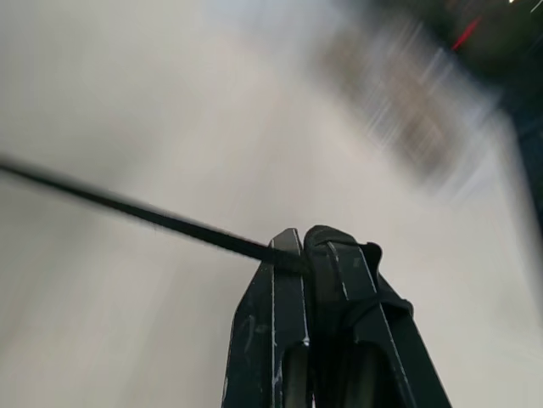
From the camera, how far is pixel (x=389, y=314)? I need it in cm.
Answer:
approximately 6.3 centimeters
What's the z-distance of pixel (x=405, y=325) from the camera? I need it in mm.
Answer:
approximately 61 millimeters
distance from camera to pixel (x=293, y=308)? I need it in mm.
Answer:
approximately 63 millimeters
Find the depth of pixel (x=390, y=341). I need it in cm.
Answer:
approximately 5.7 centimeters
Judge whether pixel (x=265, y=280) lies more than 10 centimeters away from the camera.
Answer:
no
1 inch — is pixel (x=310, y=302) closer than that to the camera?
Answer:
no
